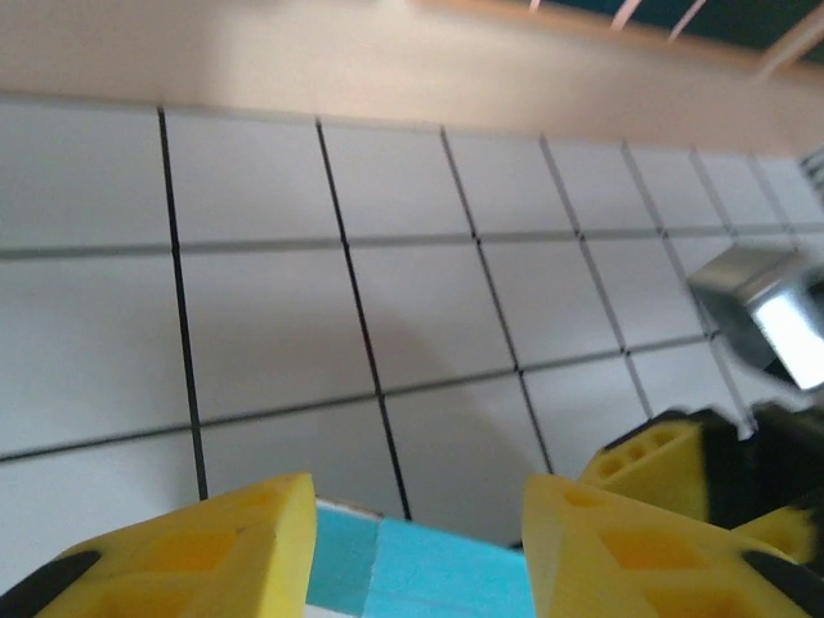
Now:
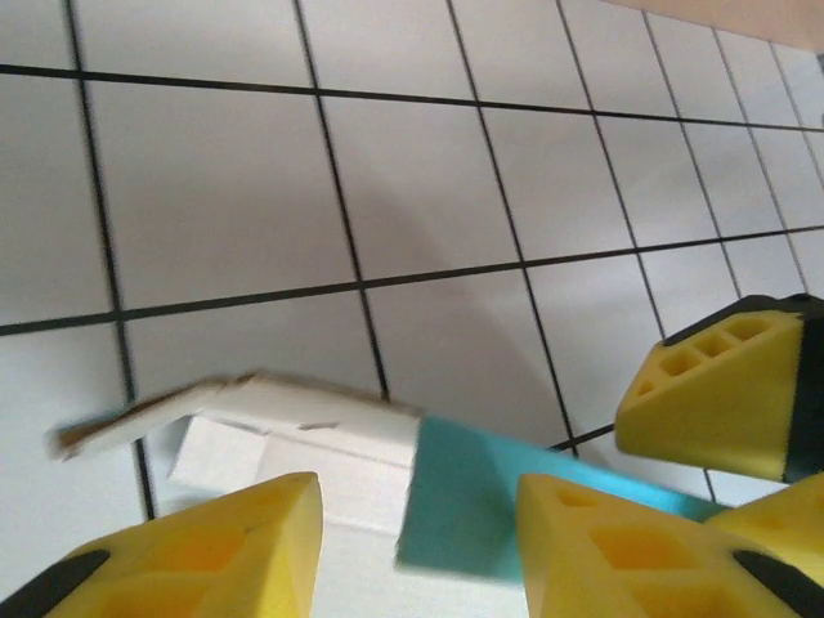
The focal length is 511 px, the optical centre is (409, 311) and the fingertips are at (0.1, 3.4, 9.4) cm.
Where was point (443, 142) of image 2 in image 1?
[447, 273]
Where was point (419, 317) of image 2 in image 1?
[428, 420]
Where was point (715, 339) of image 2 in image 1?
[639, 445]
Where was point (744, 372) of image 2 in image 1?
[659, 473]
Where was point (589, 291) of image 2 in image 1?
[581, 391]
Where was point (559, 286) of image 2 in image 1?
[553, 388]
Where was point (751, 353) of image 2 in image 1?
[667, 458]
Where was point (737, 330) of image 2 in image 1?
[657, 437]
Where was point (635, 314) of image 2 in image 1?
[626, 410]
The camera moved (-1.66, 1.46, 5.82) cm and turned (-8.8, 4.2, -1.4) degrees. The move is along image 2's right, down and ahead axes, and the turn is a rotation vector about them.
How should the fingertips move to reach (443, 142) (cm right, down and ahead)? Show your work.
In image 1: (447, 273)
Lens distortion: small
With the camera's turn undone = (447, 273) rotated by (8.8, -4.2, 1.4) degrees = (412, 193)
Shift in y = 193 − 142 = 51 px
Pixels from centre = 193 − 311 = -118 px
Depth = (focal length × move down − pixels from centre × move ahead) ÷ shift = (511 × 1.46 − (-118) × 5.82) ÷ 51 = (746.06 − (-686.76)) ÷ 51 = 1432.82 ÷ 51 = 28.1 cm
Right of the camera = (x − centre x) × depth ÷ focal length = (443 − 409) × 28.1 ÷ 511 = 1.9 cm
Down from the camera = (y − centre y) × depth ÷ focal length = (142 − 311) × 28.1 ÷ 511 = -9.3 cm
From the fingertips = (right, down, depth) − fingertips = (1.9, -9.3, 28.1) − (0.1, 3.4, 9.4) = (1.8, -12.7, 18.7) cm
Between the fingers? no
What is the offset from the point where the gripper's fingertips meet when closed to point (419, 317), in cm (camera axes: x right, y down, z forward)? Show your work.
In image 1: (428, 420)
Lens distortion: small
With the camera's turn undone = (428, 420) rotated by (8.8, -4.2, 1.4) degrees = (389, 340)
Shift in x = 389 − 419 = -30 px
Pixels from centre = 389 − 409 = -20 px
Depth = (focal length × move right − pixels from centre × move ahead) ÷ shift = (511 × (-1.66) − (-20) × 5.82) ÷ (-30) = (-848.26 − (-116.4)) ÷ (-30) = -731.86 ÷ (-30) = 24.4 cm
Right of the camera = (x − centre x) × depth ÷ focal length = (419 − 409) × 24.4 ÷ 511 = 0.5 cm
Down from the camera = (y − centre y) × depth ÷ focal length = (317 − 311) × 24.4 ÷ 511 = 0.3 cm
From the fingertips = (right, down, depth) − fingertips = (0.5, 0.3, 24.4) − (0.1, 3.4, 9.4) = (0.4, -3.1, 15.0) cm
Between the fingers? no
